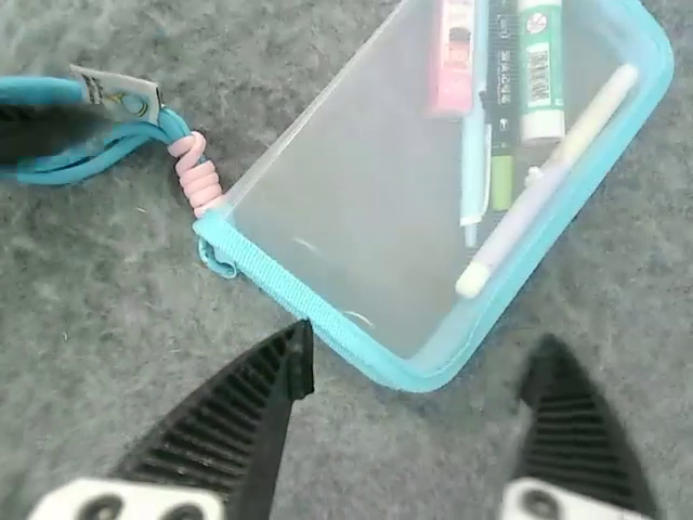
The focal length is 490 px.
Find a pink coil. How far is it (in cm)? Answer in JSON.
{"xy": [196, 174], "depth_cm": 20.9}
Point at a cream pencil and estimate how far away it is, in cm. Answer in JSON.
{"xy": [552, 179], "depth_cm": 23.6}
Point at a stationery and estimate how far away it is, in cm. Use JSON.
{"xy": [509, 98], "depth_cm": 23.8}
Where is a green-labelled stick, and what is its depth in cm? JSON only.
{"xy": [541, 70], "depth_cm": 24.0}
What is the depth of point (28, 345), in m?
0.210
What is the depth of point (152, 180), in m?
0.217
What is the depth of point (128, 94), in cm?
19.6
